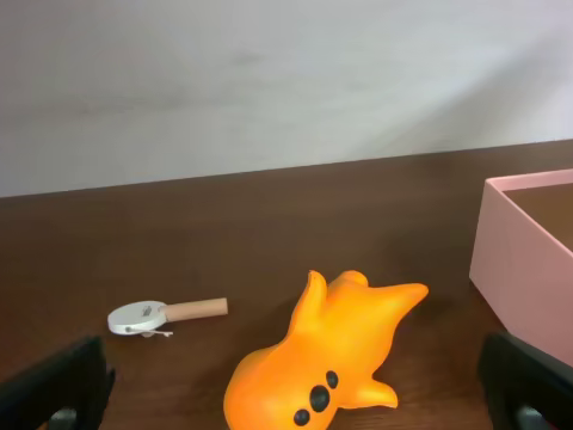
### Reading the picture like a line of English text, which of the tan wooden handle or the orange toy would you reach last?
the orange toy

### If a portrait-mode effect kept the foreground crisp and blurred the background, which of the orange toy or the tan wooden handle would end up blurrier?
the tan wooden handle

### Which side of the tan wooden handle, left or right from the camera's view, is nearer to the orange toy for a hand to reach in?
right

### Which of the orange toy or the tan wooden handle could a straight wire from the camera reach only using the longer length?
the tan wooden handle

